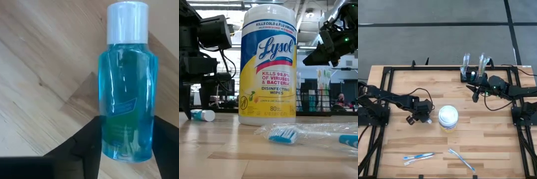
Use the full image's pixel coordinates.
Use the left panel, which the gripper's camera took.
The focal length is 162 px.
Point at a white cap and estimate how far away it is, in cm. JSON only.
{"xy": [127, 24], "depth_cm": 8.3}
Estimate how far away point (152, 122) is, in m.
0.094
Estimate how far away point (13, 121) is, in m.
0.128
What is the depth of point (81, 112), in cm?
11.5
